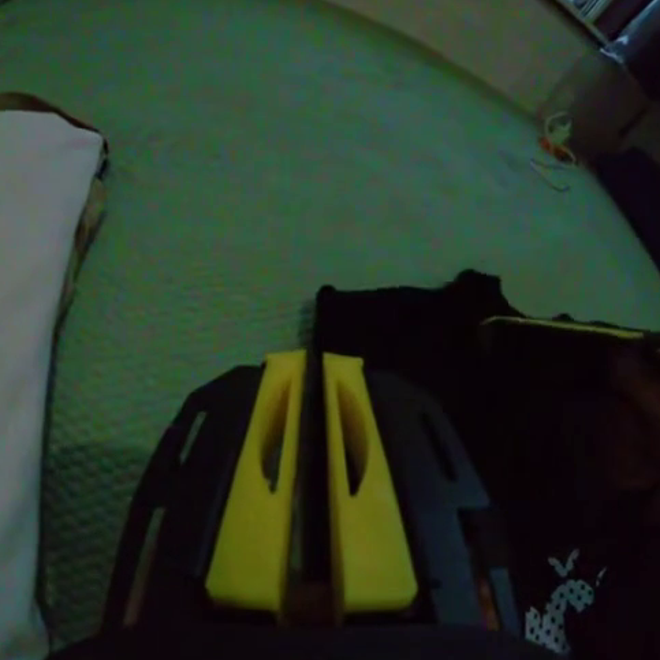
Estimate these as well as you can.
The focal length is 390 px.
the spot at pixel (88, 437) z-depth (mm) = 226
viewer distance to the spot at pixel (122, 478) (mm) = 224
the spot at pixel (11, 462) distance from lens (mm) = 163
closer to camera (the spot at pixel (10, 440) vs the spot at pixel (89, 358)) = spot at pixel (10, 440)
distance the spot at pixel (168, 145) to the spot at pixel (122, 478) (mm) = 364
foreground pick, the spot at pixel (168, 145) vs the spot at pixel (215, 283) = spot at pixel (215, 283)
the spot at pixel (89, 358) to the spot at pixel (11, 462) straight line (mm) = 102
